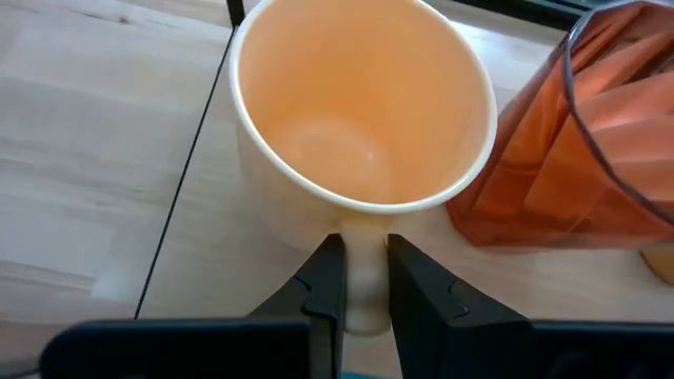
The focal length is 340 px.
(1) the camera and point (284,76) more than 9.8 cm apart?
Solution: yep
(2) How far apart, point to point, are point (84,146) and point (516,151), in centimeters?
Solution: 26.4 cm
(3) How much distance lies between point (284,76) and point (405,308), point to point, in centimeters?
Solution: 9.7 cm
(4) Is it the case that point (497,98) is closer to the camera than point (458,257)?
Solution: nope
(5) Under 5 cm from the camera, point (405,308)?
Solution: nope
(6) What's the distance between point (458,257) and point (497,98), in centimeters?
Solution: 16.8 cm
